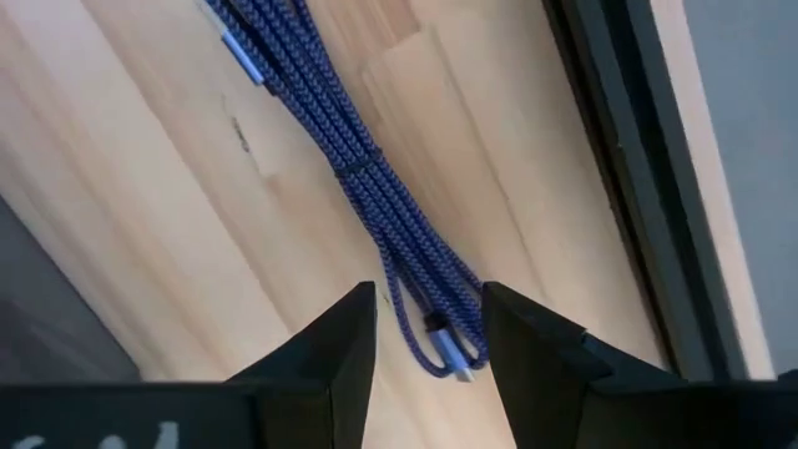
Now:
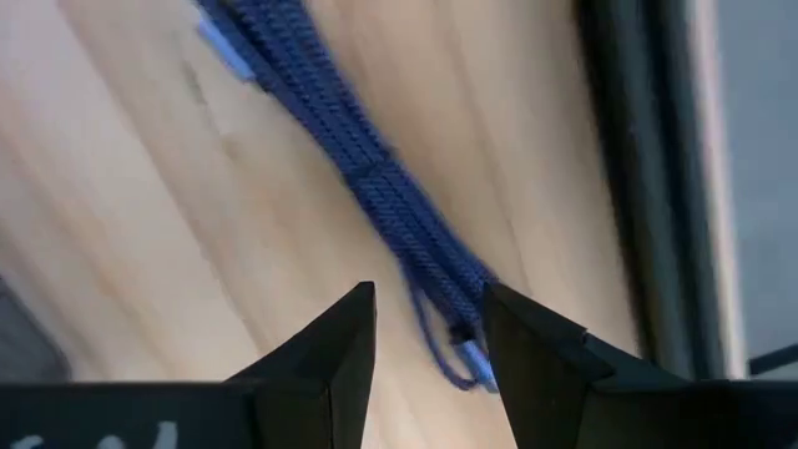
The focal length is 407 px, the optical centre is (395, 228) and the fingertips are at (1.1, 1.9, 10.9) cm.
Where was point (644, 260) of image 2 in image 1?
[649, 265]
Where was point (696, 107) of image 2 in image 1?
[674, 110]
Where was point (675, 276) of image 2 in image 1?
[680, 277]
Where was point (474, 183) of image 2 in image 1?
[479, 193]
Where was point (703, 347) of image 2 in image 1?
[718, 347]
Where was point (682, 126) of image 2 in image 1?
[665, 131]
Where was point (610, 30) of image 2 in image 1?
[585, 43]
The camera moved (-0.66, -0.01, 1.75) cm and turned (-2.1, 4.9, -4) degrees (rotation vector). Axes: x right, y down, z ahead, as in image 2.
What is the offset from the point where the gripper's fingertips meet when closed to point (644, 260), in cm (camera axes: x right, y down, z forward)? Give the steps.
In image 1: (649, 265)
Lens distortion: small
With the camera's turn undone = (649, 265) rotated by (2.1, -4.9, 4) degrees = (600, 264)
Disparity in x = 600 − 644 = -44 px
Pixels from centre = 600 − 395 = 205 px
Depth = (focal length × move right − pixels from centre × move ahead) / disparity = (407 × (-0.66) − 205 × 1.75) / (-44) = (-268.62 − 358.75) / (-44) = -627.37 / (-44) = 14.3 cm
Right of the camera = (x − centre x) × depth / focal length = (644 − 395) × 14.3 / 407 = 8.7 cm
Down from the camera = (y − centre y) × depth / focal length = (260 − 228) × 14.3 / 407 = 1.1 cm
Offset = (right, down, depth) − fingertips = (8.7, 1.1, 14.3) − (1.1, 1.9, 10.9) = (7.6, -0.8, 3.4) cm
Between the fingers? no
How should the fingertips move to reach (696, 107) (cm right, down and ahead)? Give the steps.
In image 1: (674, 110)
Lens distortion: small
With the camera's turn undone = (674, 110) rotated by (2.1, -4.9, 4) degrees = (636, 118)
Disparity in x = 636 − 696 = -60 px
Pixels from centre = 636 − 395 = 241 px
Depth = (focal length × move right − pixels from centre × move ahead) / disparity = (407 × (-0.66) − 241 × 1.75) / (-60) = (-268.62 − 421.75) / (-60) = -690.37 / (-60) = 11.5 cm
Right of the camera = (x − centre x) × depth / focal length = (696 − 395) × 11.5 / 407 = 8.5 cm
Down from the camera = (y − centre y) × depth / focal length = (107 − 228) × 11.5 / 407 = -3.4 cm
Offset = (right, down, depth) − fingertips = (8.5, -3.4, 11.5) − (1.1, 1.9, 10.9) = (7.4, -5.3, 0.6) cm
Between the fingers? no
